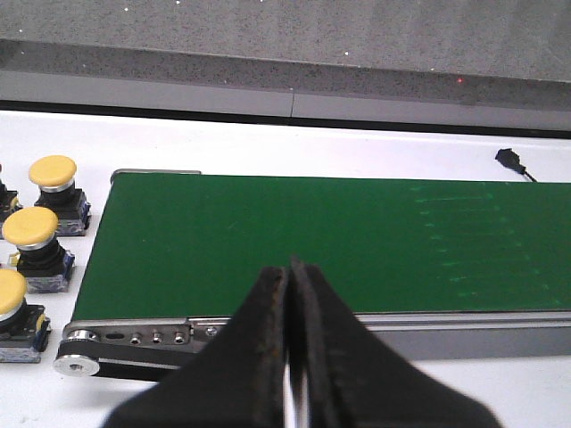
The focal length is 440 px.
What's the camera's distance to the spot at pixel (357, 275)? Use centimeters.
I'd estimate 34.3 cm.
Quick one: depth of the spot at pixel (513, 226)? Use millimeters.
Maybe 398 mm.
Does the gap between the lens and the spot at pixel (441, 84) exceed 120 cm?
No
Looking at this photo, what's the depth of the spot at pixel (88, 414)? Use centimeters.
Approximately 31.5 cm.
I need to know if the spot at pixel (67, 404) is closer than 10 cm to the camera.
No
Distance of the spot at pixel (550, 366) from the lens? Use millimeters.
The depth is 377 mm.
